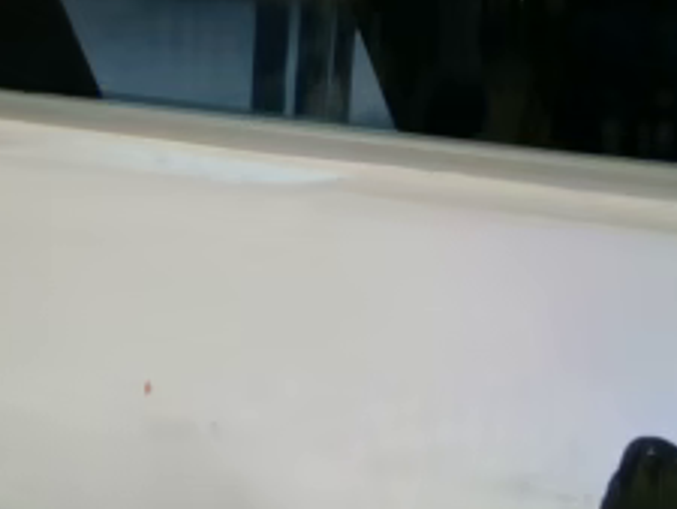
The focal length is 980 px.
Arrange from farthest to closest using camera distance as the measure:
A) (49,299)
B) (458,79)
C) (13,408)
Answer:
(13,408) → (49,299) → (458,79)

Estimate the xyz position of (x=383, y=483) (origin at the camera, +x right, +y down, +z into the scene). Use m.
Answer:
(0.029, 0.164, 0.749)

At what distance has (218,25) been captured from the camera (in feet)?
2.175

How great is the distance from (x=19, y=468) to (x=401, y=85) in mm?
443

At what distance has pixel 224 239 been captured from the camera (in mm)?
680

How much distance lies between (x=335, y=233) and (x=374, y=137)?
71mm

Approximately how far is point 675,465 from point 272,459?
2.230 feet

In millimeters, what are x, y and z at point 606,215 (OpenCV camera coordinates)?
(159, -26, 637)

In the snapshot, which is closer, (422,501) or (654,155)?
(654,155)

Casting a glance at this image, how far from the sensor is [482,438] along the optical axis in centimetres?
71.8

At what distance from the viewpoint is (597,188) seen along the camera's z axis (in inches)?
25.22

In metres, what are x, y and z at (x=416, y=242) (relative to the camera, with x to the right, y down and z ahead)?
(0.048, -0.009, 0.661)

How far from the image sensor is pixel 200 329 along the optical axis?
714mm

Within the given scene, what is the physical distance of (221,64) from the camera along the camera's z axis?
2.215 feet

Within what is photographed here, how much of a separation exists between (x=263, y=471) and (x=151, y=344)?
0.423 ft

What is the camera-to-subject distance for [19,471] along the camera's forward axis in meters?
0.802

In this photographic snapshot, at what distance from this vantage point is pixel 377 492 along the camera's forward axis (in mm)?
753

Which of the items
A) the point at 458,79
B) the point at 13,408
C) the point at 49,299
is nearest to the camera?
the point at 458,79

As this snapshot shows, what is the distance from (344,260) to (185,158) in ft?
0.418

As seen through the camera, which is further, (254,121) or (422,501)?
(422,501)

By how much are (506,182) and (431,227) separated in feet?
0.180

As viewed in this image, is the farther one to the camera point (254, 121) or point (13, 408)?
point (13, 408)

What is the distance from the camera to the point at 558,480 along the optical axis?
28.54 inches
